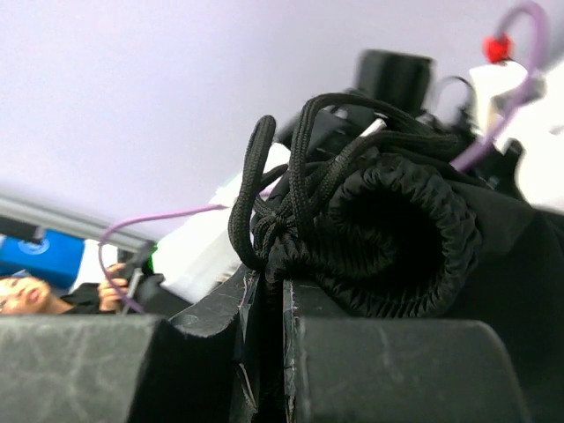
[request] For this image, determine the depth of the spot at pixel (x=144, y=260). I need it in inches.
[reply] 14.7in
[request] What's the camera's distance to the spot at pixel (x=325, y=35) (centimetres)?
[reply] 51.6cm
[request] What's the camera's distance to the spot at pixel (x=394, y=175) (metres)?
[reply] 0.122m
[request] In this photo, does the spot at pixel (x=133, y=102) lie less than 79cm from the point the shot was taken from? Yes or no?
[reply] Yes
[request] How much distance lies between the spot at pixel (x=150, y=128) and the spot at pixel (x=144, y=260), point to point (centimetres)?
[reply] 29.3cm
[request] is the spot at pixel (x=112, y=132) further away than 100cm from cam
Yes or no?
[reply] No
